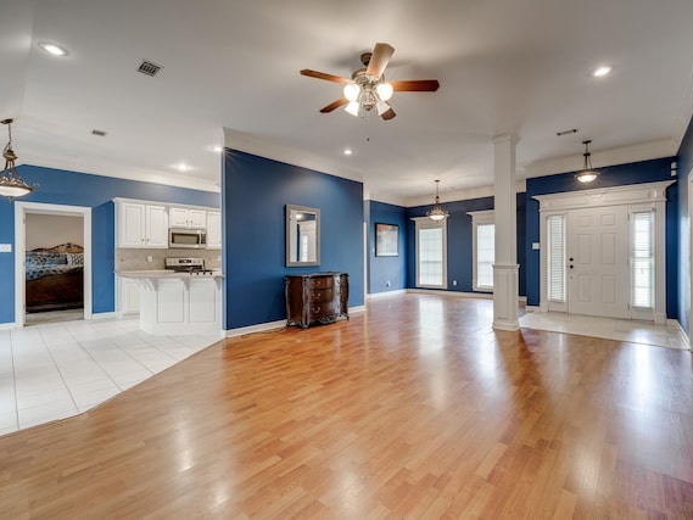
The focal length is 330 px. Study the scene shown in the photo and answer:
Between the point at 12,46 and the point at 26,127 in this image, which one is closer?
the point at 12,46

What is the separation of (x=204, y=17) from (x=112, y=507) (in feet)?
10.1

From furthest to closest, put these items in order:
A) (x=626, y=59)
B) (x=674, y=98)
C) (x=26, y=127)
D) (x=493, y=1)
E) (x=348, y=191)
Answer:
(x=348, y=191) > (x=26, y=127) > (x=674, y=98) > (x=626, y=59) > (x=493, y=1)

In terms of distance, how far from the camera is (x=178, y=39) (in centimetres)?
274

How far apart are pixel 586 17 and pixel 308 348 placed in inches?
162

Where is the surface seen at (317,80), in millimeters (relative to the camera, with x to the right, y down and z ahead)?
(-293, -1817, 3333)

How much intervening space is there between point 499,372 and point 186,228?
261 inches

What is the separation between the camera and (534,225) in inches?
256

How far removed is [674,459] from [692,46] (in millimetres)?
3269

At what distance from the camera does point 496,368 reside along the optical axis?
129 inches

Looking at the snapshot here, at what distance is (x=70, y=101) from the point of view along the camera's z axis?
3.82 meters

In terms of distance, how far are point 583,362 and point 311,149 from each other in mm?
4758

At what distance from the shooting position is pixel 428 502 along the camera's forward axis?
1501 mm

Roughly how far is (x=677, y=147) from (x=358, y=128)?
16.3 ft

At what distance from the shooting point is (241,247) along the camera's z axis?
16.1ft

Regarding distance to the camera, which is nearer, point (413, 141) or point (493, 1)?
point (493, 1)

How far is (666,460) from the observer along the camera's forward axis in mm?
1744

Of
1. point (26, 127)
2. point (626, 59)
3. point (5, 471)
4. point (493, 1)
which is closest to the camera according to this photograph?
point (5, 471)

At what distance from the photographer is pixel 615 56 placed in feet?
9.36

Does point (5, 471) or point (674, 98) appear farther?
point (674, 98)

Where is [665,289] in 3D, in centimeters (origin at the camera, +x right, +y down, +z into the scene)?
(522, 48, 514)

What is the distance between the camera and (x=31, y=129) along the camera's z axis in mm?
4610

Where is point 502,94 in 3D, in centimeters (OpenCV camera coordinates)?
(174, -184, 356)
